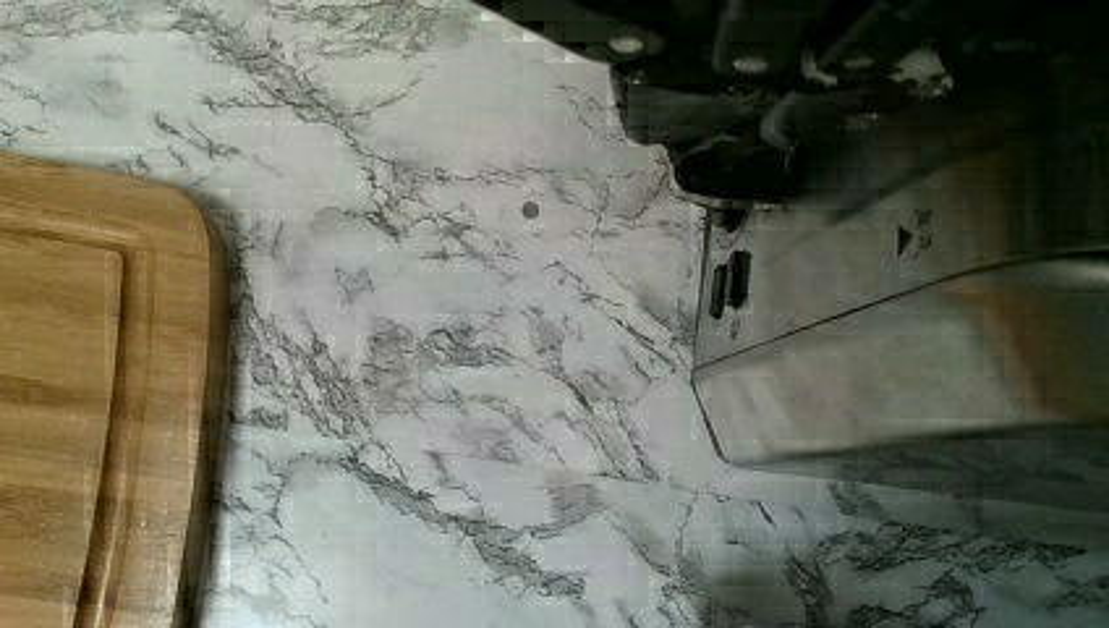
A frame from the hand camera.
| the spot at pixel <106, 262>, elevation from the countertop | 1.9 cm |
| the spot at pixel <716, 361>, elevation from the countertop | 4.7 cm |
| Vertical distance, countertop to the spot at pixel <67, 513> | 1.8 cm |
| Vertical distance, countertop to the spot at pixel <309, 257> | 0.0 cm |
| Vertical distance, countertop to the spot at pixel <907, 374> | 13.2 cm |
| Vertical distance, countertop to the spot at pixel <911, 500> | 0.0 cm |
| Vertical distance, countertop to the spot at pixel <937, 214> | 14.8 cm |
